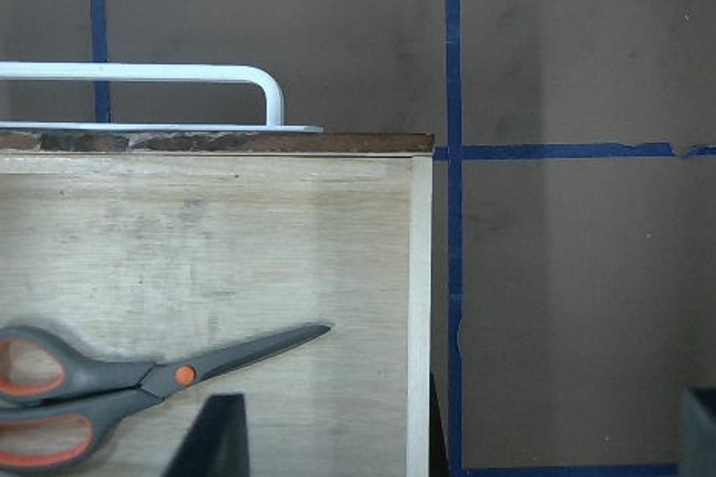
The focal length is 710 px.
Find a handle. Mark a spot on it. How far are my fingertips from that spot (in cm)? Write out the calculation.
Where the fingertips would meet: pixel (458, 406), depth ≈ 16.0 cm
Handle: pixel (39, 439), depth ≈ 38.5 cm
Forward = object depth - fingertip depth = 38.5 - 16.0 = 22.5 cm
Right of the fingertips ≈ -21.3 cm
Down from the fingertips ≈ 10.4 cm
Straight-line distance = sqrt(forward^2 + right^2 + down^2) = sqrt(22.5^2 + (-21.3)^2 + 10.4^2) = 32.7 cm
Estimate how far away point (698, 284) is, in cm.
51.6
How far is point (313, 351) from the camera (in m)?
0.391
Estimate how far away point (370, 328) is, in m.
0.392
